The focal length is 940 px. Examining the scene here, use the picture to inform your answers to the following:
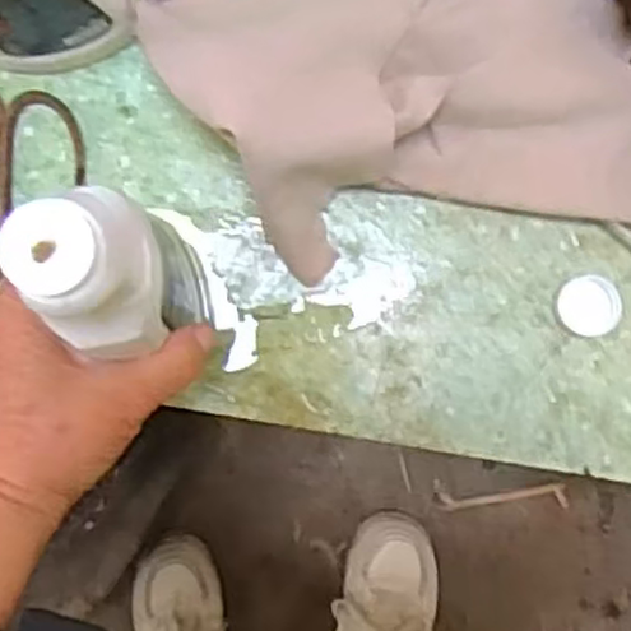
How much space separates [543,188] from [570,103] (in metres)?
0.045

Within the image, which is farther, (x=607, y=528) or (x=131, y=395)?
(x=607, y=528)

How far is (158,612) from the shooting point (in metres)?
1.087

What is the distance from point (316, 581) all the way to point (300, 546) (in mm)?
45

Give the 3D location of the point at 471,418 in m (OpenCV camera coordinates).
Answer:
(0.078, 0.052, 0.489)

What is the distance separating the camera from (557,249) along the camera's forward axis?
0.496 meters

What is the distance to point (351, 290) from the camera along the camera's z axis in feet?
1.604

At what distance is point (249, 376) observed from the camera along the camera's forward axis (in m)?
0.488

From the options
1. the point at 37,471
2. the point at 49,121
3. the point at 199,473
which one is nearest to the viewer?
the point at 37,471

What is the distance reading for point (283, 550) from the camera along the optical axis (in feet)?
3.762

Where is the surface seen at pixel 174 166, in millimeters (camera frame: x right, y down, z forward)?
(-75, -79, 486)

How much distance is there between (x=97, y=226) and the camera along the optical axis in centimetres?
27.3

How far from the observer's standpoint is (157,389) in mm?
373

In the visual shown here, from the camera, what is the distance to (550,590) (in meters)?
1.170

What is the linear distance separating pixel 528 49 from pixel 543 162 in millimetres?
58

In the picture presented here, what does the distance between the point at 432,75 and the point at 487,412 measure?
171 millimetres

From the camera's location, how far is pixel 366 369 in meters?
0.489

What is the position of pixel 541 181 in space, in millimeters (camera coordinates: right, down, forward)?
(112, -67, 475)

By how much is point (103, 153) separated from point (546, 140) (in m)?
0.227

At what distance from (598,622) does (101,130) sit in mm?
943

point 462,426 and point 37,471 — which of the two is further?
point 462,426

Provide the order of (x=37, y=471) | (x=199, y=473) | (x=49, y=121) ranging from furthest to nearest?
(x=199, y=473) → (x=49, y=121) → (x=37, y=471)

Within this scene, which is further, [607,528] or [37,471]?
[607,528]
